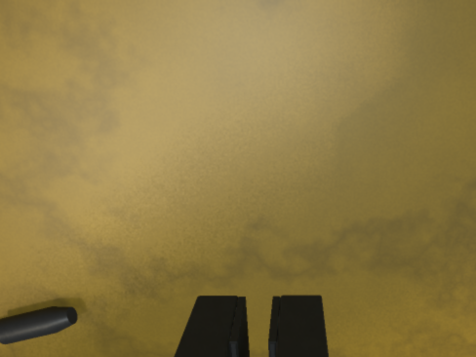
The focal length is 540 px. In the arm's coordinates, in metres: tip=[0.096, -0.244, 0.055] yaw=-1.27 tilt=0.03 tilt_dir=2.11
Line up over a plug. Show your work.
Plug: pixel (27, 326)
Spot straight below the gripper: (281, 212)
Gap right in the picture ≈ -0.085 m
Gap up in the picture ≈ -0.038 m
Picture right, in the arm's axes = (cos(yaw), sin(yaw)) = (cos(-1.27), sin(-1.27)) = (0.296, -0.955)
Picture up, in the arm's axes = (-sin(yaw), cos(yaw)) = (0.955, 0.296)
Move = gap right × picture right + gap up × picture up = -0.085 × (0.296, -0.955) + (-0.038) × (0.955, 0.296) = (-0.061, 0.070) m
Target = tip + move = (0.096, -0.244) + (-0.061, 0.070) = (0.035, -0.174) m
Length of the move = √((-0.061)² + 0.070²) = 0.093 m
Lined up before the move (within 0.02 m)? 0.093 ≥ 0.02, so no
